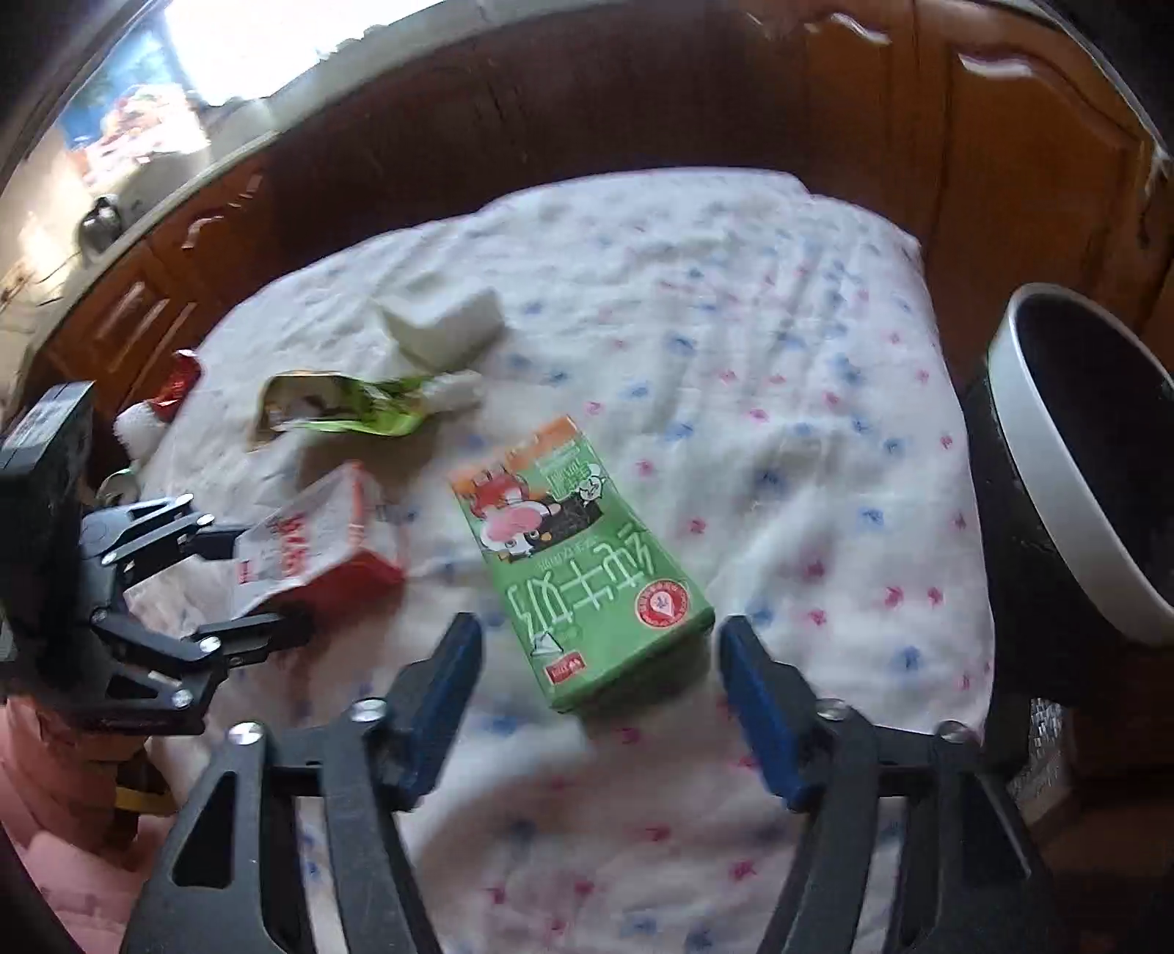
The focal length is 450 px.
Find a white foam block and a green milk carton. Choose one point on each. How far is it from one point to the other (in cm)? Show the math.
White foam block: pixel (438, 319), depth ≈ 20.7 cm
Green milk carton: pixel (596, 601), depth ≈ 10.9 cm
Offset across the image ≈ 14.2 cm
Depth offset = 20.7 - 10.9 = 9.8 cm
Total distance = √(offset across the image² + depth offset²) = √(14.2² + 9.8²) = 17.3 cm
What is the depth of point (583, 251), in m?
0.260
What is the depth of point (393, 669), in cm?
14.9
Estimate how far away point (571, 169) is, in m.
1.174
